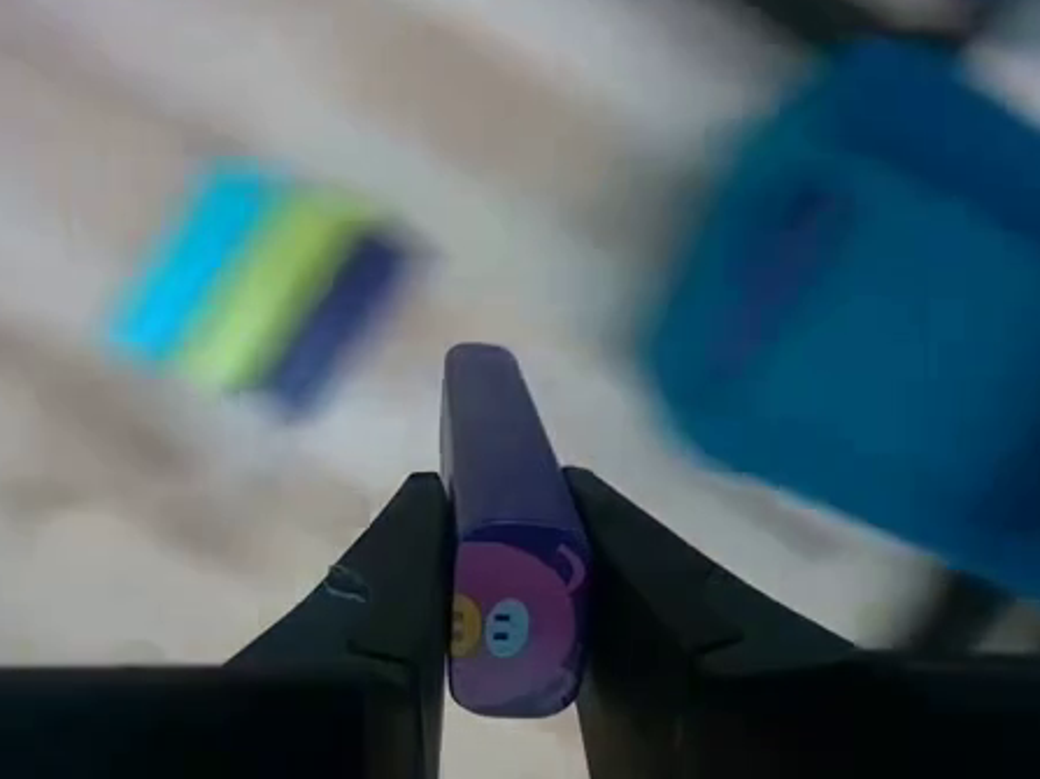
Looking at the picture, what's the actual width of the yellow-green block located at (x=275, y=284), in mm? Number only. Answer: 30
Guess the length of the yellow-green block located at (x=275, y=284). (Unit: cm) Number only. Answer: 8.3
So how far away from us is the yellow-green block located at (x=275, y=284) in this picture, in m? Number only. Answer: 0.267
